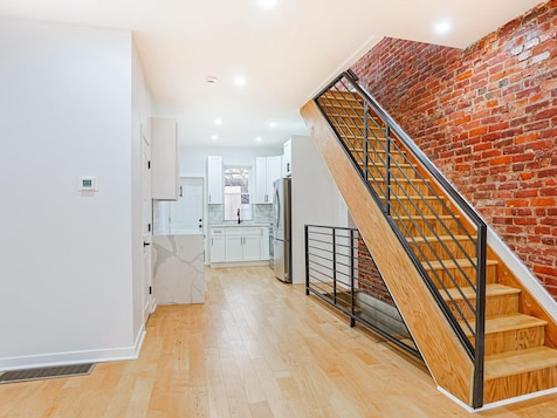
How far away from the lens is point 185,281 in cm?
455

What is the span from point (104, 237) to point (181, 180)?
17.2 feet

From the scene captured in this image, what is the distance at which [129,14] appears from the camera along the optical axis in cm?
264

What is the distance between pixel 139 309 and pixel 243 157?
542 cm

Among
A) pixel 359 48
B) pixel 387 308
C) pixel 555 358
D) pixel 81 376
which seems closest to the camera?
pixel 555 358

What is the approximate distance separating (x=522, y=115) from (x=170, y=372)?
3.20 m

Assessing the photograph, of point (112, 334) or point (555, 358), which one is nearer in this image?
point (555, 358)

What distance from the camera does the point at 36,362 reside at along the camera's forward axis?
8.82ft

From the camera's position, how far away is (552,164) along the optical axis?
7.51 feet

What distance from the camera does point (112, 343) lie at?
2.82 meters

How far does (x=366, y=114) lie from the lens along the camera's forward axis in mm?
3209

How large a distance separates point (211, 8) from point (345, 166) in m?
1.88

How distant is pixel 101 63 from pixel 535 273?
11.9 feet

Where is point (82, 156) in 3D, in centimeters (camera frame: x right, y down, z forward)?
(-150, -40, 278)

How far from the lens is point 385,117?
2.89 meters

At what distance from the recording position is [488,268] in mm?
2725

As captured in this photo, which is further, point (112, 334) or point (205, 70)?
point (205, 70)

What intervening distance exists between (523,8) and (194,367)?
3.56 metres

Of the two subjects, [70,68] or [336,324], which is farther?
[336,324]

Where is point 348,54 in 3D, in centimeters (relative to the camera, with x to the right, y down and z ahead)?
(67, -147, 332)

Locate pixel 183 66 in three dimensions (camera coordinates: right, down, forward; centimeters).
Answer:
(-94, -142, 357)

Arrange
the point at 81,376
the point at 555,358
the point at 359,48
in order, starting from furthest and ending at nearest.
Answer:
the point at 359,48 → the point at 81,376 → the point at 555,358

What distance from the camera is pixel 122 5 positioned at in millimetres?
2517
